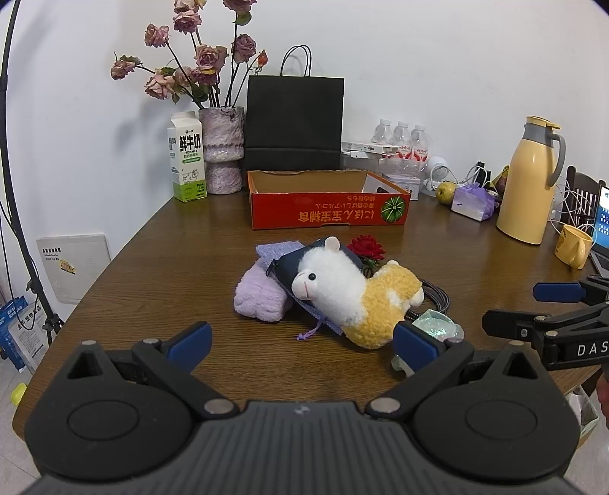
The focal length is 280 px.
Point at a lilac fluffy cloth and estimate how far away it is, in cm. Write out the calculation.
Position in the image: (261, 298)
Edge pixels: (242, 277), (275, 321)
Size in pixels = sqrt((275 - 242)**2 + (321 - 277)**2) = 55 px
Real size ~ 5.8 cm
Depth = focal length * real size / size in pixels = 280 * 5.8 / 55 = 29.5 cm
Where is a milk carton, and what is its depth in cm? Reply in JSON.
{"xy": [185, 134], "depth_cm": 60.9}
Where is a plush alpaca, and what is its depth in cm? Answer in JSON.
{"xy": [364, 306], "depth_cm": 24.1}
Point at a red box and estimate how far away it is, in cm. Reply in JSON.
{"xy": [309, 198], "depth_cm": 51.0}
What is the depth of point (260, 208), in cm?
50.2
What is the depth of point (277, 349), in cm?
26.7
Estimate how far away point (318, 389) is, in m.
0.23
